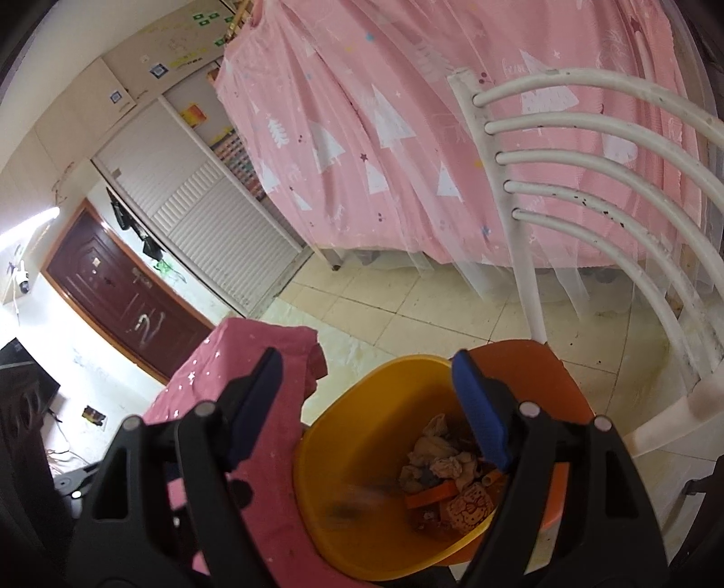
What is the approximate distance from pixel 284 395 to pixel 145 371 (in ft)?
9.436

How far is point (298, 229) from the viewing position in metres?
1.747

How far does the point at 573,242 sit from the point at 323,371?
678 mm

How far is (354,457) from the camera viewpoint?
1.056ft

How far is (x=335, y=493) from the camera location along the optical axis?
27.3 centimetres

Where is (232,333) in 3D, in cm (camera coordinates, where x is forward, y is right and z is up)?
(35.2, -18.7, -6.7)

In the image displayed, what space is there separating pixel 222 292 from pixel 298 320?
74.7 centimetres

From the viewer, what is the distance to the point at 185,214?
1.737 m

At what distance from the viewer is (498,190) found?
11.21 inches

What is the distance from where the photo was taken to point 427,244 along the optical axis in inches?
39.82

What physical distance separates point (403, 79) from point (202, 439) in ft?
2.816

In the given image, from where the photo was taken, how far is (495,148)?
0.253 metres

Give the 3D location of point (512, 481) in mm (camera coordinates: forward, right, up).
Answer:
(47, 34, -46)

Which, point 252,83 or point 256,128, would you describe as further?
point 256,128

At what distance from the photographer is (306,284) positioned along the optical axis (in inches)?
82.81

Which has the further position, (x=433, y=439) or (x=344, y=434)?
(x=433, y=439)

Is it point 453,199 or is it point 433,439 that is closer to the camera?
point 433,439
